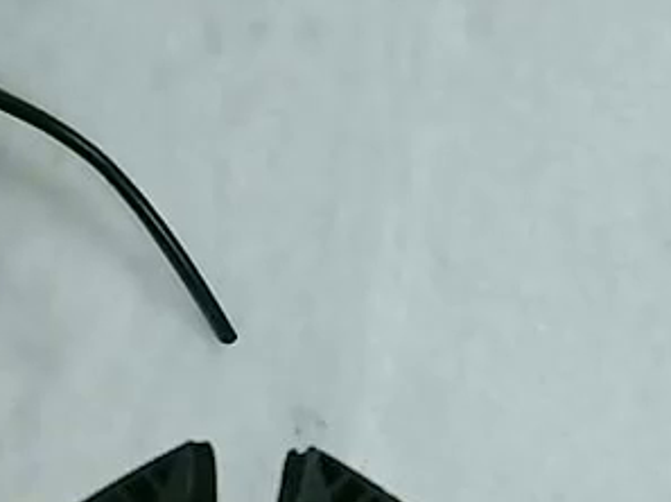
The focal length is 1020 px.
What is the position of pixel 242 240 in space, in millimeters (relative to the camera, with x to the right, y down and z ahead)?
(-19, -2, 211)

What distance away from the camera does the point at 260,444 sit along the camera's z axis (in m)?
0.21

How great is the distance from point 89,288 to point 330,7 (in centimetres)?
7.4

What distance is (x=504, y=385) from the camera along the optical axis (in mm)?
226

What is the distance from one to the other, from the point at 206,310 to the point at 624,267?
0.09m

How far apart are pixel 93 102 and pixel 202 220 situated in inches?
1.24

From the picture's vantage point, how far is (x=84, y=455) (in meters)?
0.21

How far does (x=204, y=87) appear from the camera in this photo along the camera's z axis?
20.6 centimetres

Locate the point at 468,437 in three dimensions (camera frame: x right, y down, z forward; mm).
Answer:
(29, 41, 225)

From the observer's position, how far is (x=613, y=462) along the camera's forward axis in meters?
0.23

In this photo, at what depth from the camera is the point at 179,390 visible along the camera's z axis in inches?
8.28

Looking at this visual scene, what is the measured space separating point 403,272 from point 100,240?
0.06 m

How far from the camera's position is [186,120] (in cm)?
20.6

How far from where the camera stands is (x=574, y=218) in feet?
0.74

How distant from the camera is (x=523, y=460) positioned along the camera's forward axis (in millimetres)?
229

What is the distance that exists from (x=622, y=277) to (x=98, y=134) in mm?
116

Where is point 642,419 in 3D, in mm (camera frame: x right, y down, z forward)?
(68, 38, 234)

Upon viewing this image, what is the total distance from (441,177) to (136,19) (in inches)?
2.76
